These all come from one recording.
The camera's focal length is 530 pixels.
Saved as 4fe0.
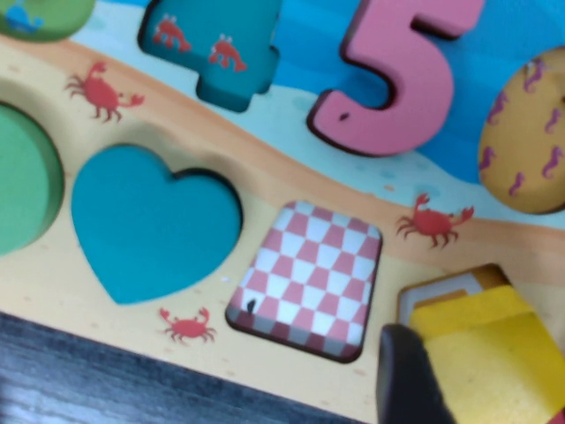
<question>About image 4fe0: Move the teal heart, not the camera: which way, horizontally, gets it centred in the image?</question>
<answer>right</answer>
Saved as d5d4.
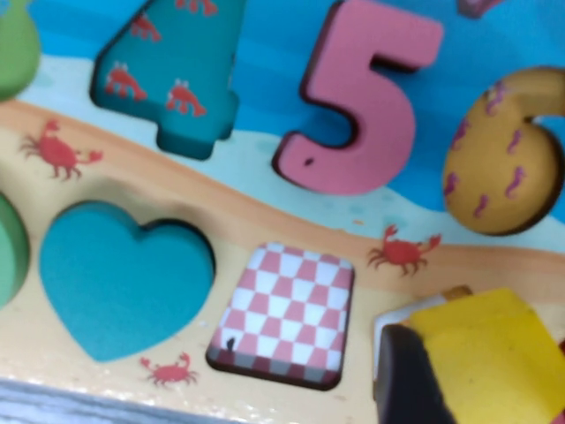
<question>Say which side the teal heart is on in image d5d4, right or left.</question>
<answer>left</answer>
